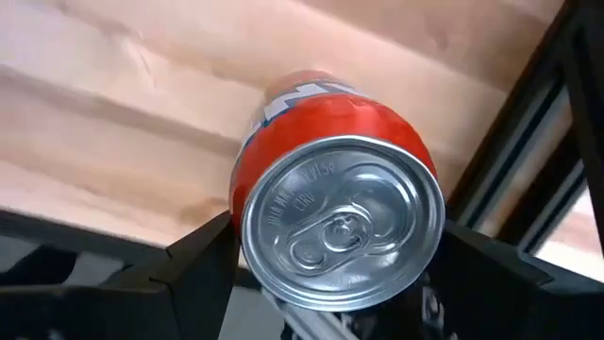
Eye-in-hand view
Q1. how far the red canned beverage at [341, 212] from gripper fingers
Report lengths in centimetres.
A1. roughly 2.7 cm

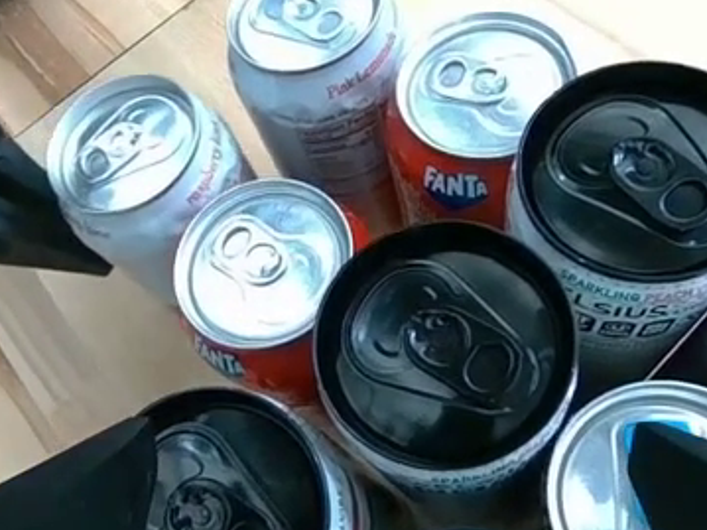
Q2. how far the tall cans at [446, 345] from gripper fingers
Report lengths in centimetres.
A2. roughly 3.1 cm

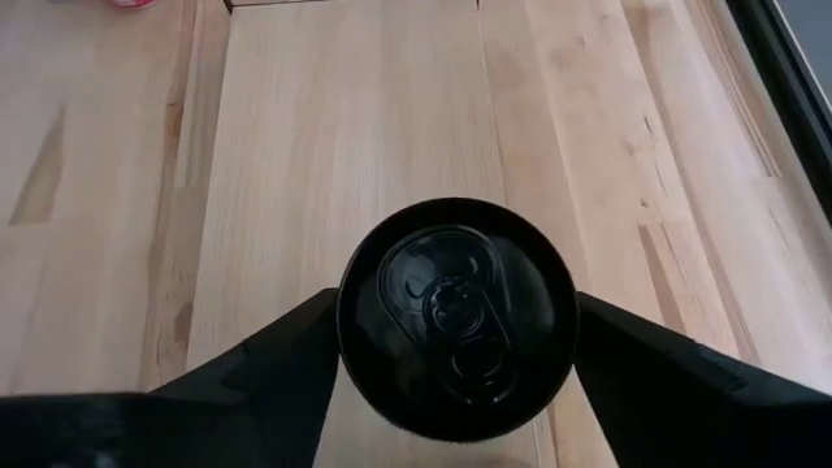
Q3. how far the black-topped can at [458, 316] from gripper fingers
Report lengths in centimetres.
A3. roughly 1.8 cm

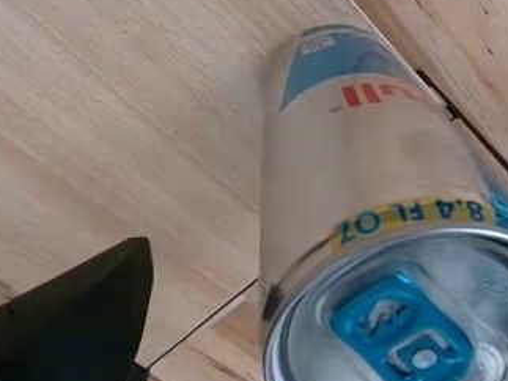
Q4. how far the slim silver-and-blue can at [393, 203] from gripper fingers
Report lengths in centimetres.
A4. roughly 3.5 cm

